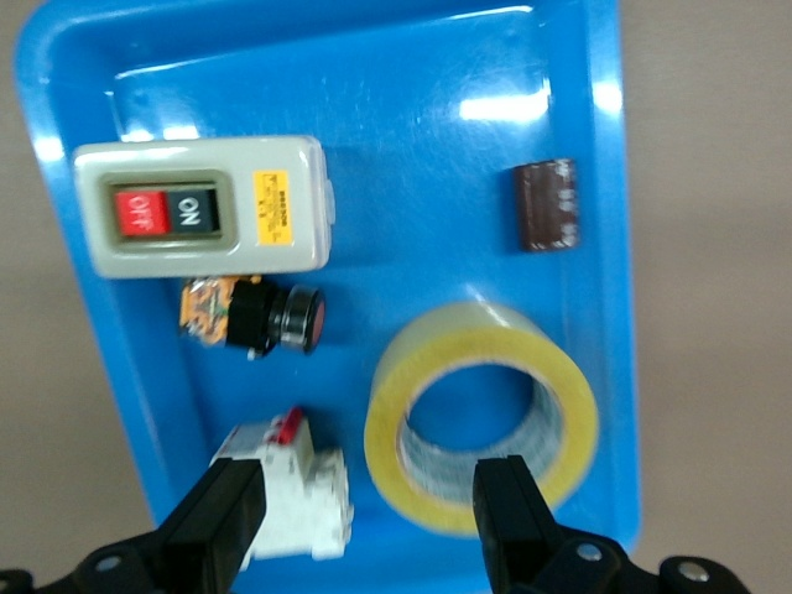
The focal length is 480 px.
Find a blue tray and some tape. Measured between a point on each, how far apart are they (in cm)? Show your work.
Blue tray: pixel (425, 95), depth ≈ 23.8 cm
Tape: pixel (425, 479), depth ≈ 24.9 cm
Gap across the image ≈ 19.5 cm
Depth gap = 24.9 − 23.8 = 1.1 cm
Straight-line distance = √(gap across the image² + depth gap²) = √(19.5² + 1.1²) = 19.5 cm
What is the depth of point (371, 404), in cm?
22.8
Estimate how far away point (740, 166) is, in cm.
24.9
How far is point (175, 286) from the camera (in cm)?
25.4
